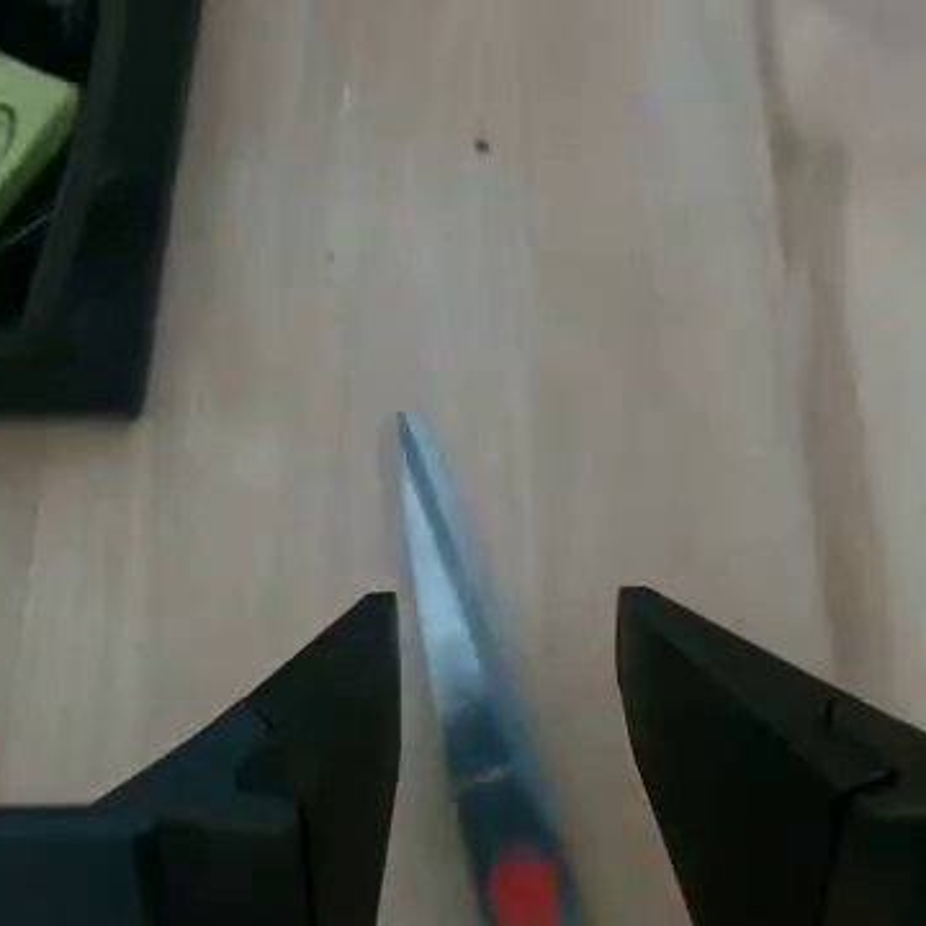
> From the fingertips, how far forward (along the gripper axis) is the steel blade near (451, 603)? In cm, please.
Roughly 2.9 cm.
